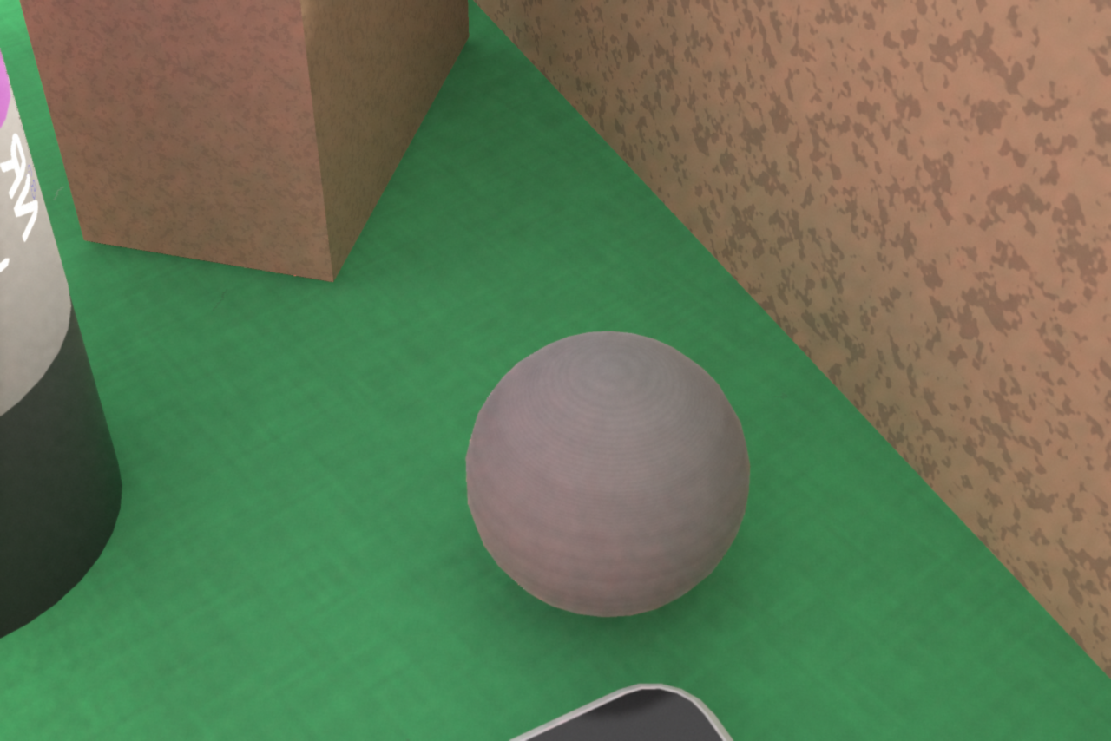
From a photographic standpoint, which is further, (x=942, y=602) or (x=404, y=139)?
(x=404, y=139)

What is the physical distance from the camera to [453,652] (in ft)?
0.702

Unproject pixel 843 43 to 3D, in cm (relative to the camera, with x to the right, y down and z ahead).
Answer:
(4.6, -5.2, 22.4)

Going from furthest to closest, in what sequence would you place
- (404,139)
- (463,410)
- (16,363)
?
1. (404,139)
2. (463,410)
3. (16,363)

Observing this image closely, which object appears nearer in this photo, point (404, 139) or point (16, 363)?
point (16, 363)

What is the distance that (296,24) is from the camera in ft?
0.781

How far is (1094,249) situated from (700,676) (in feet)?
0.274

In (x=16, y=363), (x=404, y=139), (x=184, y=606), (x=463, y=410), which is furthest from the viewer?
(x=404, y=139)

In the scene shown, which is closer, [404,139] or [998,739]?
[998,739]

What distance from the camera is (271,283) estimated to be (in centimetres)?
27.7

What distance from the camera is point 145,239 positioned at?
28.1 cm

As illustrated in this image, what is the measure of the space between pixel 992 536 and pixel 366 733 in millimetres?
105

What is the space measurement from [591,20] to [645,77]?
2.4 centimetres

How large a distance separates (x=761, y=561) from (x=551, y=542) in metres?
0.048

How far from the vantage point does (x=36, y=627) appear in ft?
0.708

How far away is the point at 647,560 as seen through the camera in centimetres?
19.5

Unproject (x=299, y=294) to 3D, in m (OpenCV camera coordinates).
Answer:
(-0.050, -0.015, 0.275)

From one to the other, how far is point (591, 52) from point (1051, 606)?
155 millimetres

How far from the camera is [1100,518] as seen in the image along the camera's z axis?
20.3 cm

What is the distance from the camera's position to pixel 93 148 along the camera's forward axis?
0.878 ft

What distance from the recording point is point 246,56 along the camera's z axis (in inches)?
9.64

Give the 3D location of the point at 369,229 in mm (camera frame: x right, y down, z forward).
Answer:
(-39, -29, 290)

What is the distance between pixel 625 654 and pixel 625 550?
1.10 inches
